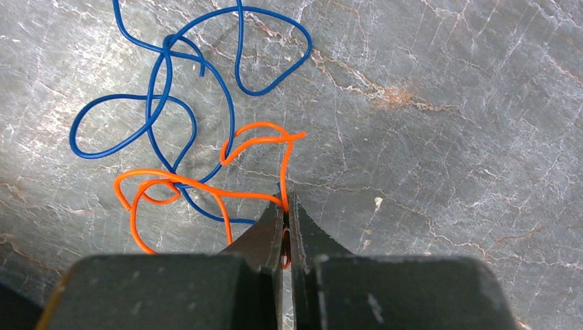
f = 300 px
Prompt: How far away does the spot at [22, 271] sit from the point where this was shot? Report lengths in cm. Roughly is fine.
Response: 14 cm.

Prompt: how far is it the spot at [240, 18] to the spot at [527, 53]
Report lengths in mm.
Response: 151 mm.

